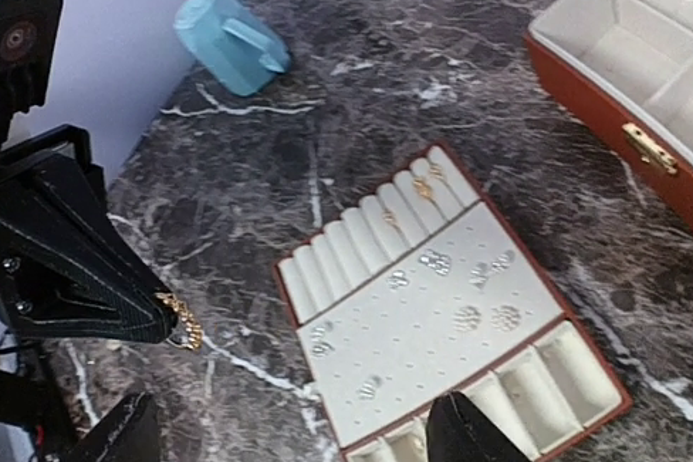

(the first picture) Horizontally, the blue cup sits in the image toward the left.
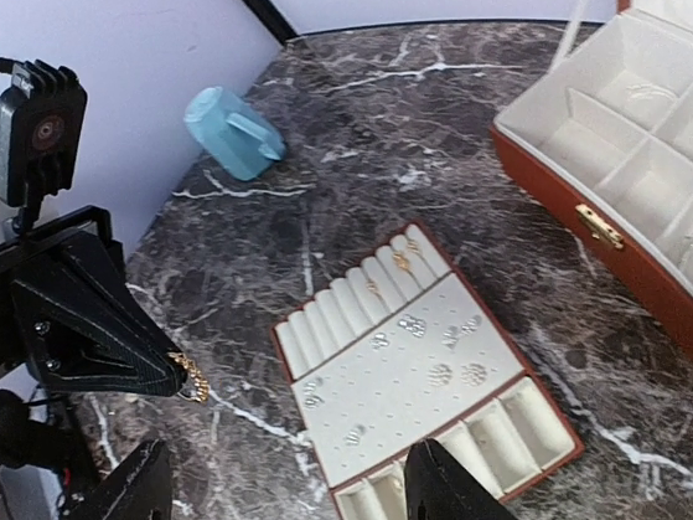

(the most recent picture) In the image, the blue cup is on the left.
